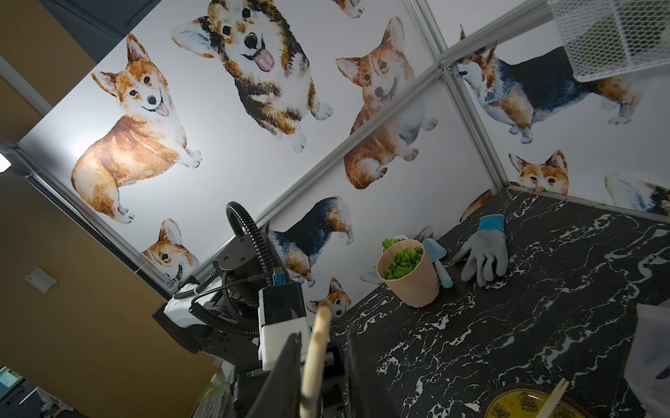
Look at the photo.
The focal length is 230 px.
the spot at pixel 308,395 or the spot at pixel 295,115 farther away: the spot at pixel 295,115
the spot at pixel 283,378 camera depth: 68 mm
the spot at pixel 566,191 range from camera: 597 mm
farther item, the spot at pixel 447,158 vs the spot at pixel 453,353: the spot at pixel 447,158
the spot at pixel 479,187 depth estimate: 778 mm
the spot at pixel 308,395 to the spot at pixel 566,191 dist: 821 mm
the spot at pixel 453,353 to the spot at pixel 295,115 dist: 655 mm
